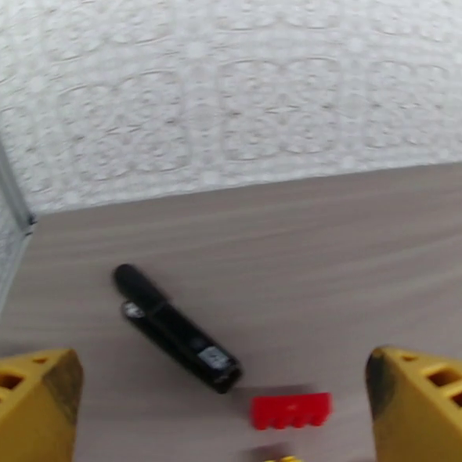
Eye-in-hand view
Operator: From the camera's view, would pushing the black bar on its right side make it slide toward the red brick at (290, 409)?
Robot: No.
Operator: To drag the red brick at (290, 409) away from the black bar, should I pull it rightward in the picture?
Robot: Yes.
